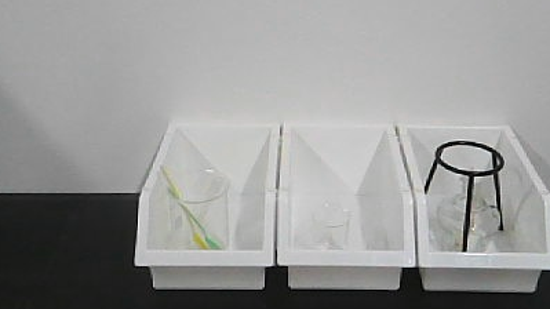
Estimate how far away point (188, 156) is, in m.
0.947
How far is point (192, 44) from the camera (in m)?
0.894
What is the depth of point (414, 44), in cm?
88.9
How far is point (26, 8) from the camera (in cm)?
88.1
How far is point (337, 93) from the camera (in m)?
0.921
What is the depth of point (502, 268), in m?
0.762
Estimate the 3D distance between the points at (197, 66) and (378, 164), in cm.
28.2
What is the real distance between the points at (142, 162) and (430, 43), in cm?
43.2
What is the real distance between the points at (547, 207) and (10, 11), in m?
0.710
